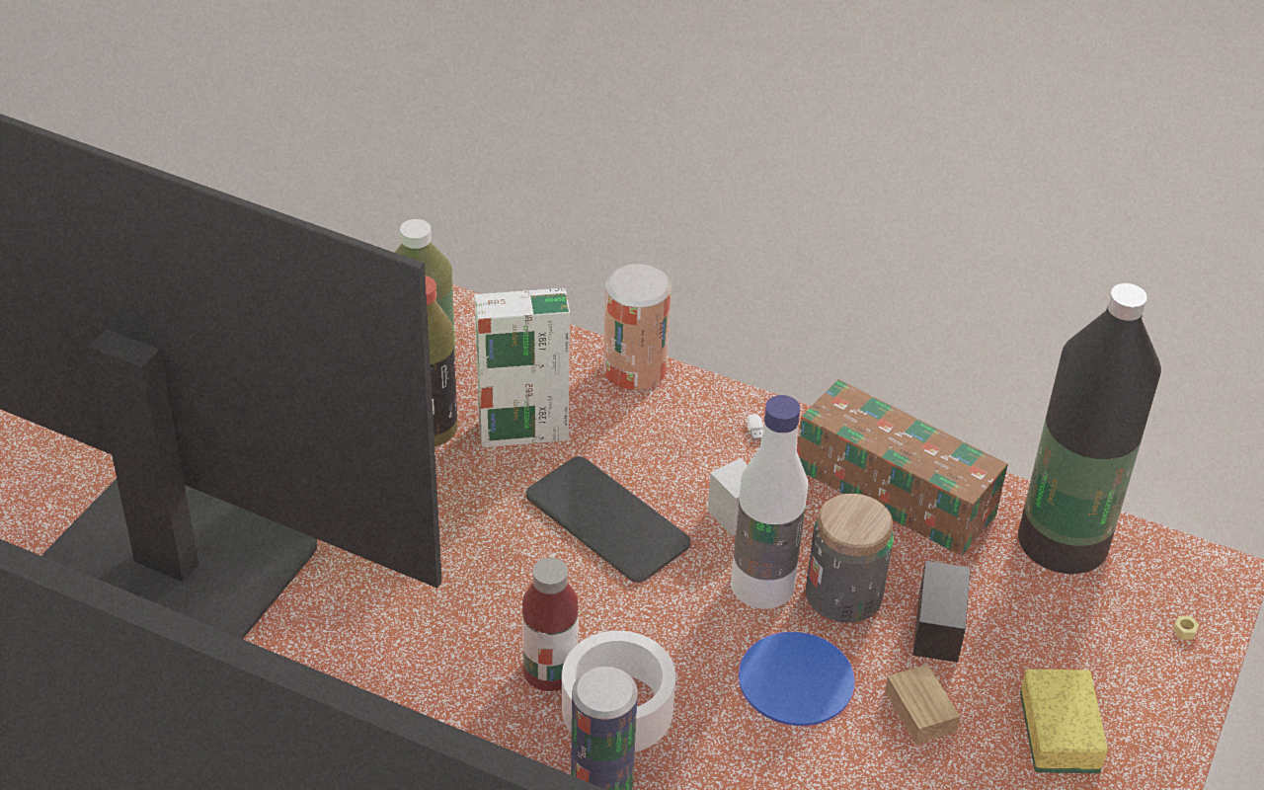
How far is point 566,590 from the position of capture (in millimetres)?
1685

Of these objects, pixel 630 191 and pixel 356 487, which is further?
pixel 630 191

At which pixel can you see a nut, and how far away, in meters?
(1187,623), 1.823 meters

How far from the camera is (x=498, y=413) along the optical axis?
193.9 cm

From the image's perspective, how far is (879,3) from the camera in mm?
3740

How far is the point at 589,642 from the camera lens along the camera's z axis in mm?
1730

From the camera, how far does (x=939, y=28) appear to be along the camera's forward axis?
368.4 centimetres

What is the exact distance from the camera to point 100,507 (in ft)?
6.173

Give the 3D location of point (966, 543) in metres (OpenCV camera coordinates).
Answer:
(0.318, 0.142, 1.873)

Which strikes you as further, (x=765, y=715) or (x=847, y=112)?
(x=847, y=112)

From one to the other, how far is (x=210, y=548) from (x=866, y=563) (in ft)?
2.007

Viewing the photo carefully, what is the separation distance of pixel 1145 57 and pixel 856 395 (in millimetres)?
1949

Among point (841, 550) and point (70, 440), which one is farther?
point (70, 440)

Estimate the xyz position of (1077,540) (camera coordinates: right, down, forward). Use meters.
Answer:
(0.416, 0.136, 1.837)

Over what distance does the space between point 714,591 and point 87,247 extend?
0.648m

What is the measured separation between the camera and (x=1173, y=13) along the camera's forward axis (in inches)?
147.47

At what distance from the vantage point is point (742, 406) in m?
2.024

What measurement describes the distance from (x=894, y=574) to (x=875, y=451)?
11.8cm

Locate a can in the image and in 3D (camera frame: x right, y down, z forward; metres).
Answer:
[636, 327], at (0.004, -0.068, 1.971)
